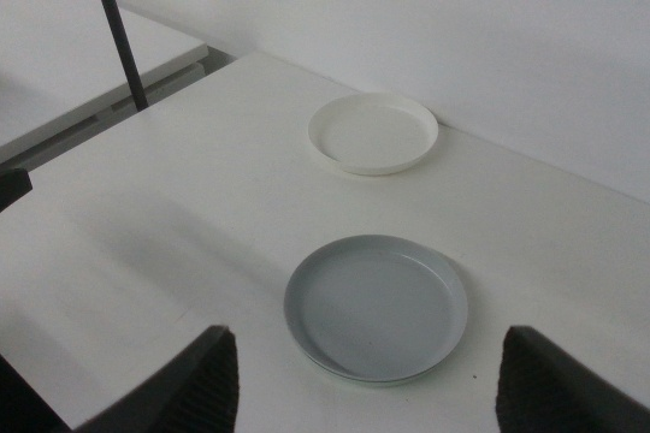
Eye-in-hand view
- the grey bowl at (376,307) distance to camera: 56 cm
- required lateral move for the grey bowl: right
